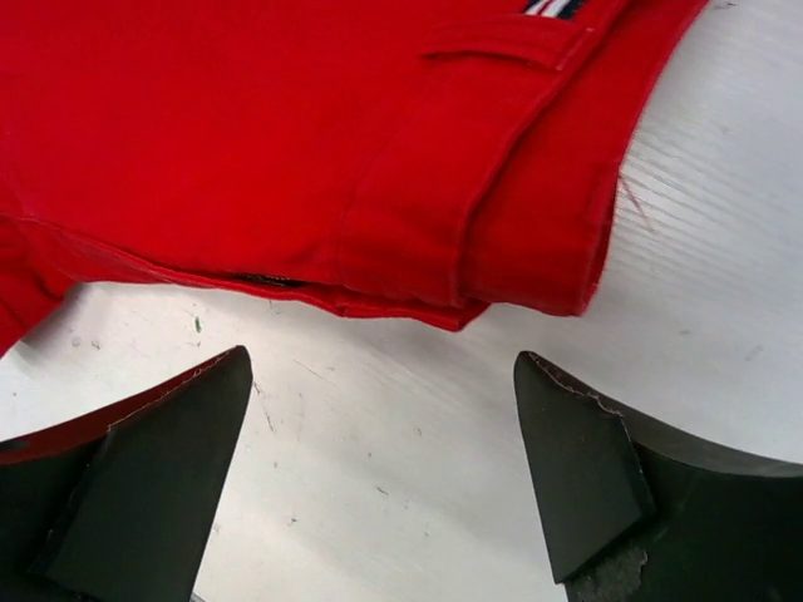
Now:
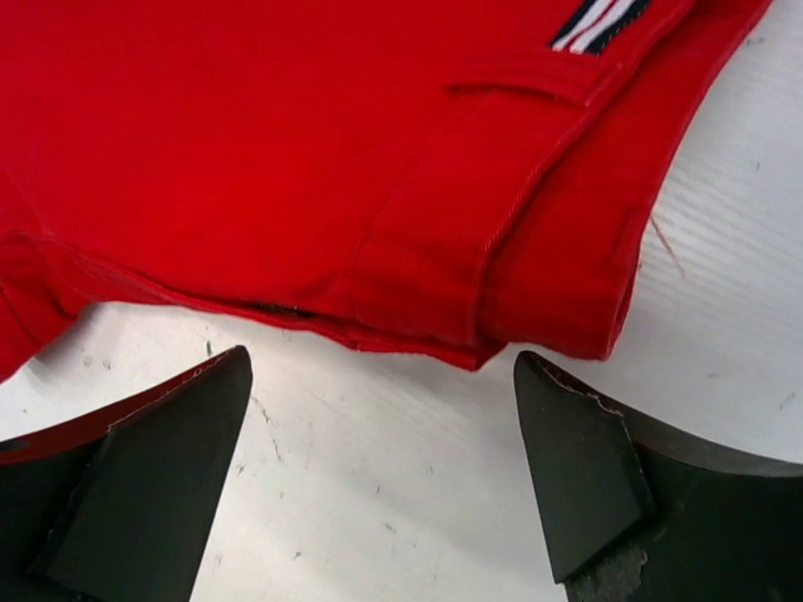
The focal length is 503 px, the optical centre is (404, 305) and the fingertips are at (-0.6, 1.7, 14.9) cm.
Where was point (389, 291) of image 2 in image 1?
[377, 256]
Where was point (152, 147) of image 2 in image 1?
[132, 122]
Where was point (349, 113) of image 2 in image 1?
[331, 82]
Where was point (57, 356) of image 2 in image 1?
[44, 339]
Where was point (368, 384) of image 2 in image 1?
[355, 351]
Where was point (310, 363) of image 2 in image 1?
[298, 333]
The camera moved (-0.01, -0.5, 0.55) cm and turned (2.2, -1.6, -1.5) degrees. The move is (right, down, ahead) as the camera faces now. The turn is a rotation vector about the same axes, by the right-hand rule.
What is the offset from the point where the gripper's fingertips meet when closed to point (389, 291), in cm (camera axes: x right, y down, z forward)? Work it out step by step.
Same point in image 1: (377, 256)
Lens distortion: small
Without the rotation = (377, 256) rotated by (-2.2, 1.6, 1.5) degrees = (392, 275)
Disparity in y = 275 - 291 = -16 px
Pixels from centre = 275 - 305 = -30 px
Depth = (focal length * move down - pixels from centre * move ahead) / disparity = (503 * (-0.5) - (-30) * 0.55) / (-16) = (-251.5 - (-16.5)) / (-16) = -235 / (-16) = 14.7 cm
Right of the camera = (x - centre x) * depth / focal length = (389 - 404) * 14.7 / 503 = -0.4 cm
Down from the camera = (y - centre y) * depth / focal length = (291 - 305) * 14.7 / 503 = -0.4 cm
Offset = (right, down, depth) - fingertips = (-0.4, -0.4, 14.7) - (-0.6, 1.7, 14.9) = (0.2, -2.1, -0.2) cm
Between the fingers? no
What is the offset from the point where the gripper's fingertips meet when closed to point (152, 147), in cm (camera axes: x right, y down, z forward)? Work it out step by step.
Same point in image 1: (132, 122)
Lens distortion: small
Without the rotation = (132, 122) rotated by (-2.2, 1.6, 1.5) degrees = (158, 139)
Disparity in y = 139 - 147 = -8 px, too small to triangulate
Depth ≈ 21.9 cm
Right of the camera = (x - centre x) * depth / focal length = (152 - 404) * 21.9 / 503 = -11.0 cm
Down from the camera = (y - centre y) * depth / focal length = (147 - 305) * 21.9 / 503 = -6.9 cm
Offset = (right, down, depth) - fingertips = (-11.0, -6.9, 21.9) - (-0.6, 1.7, 14.9) = (-10.4, -8.6, 7.0) cm
Between the fingers? no
